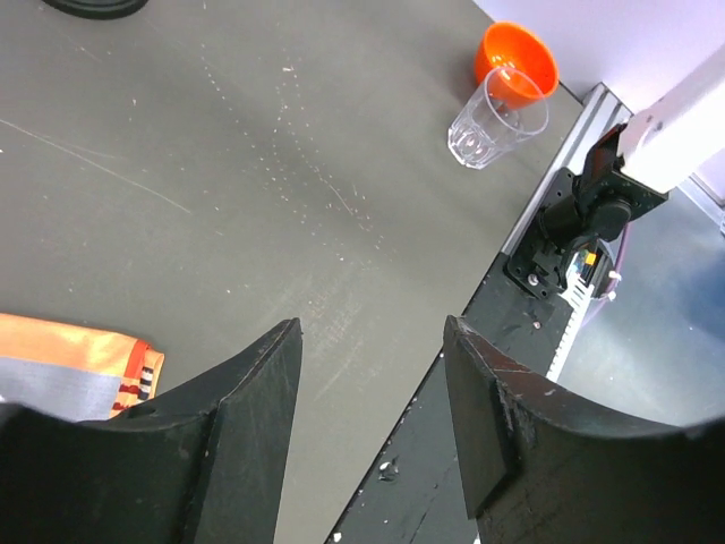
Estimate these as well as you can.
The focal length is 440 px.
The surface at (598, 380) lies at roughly 50.4 centimeters from the camera.
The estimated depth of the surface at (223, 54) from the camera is 45.6 centimeters.
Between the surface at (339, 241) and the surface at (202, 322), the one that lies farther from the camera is the surface at (339, 241).
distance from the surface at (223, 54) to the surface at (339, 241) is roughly 23.1 centimeters
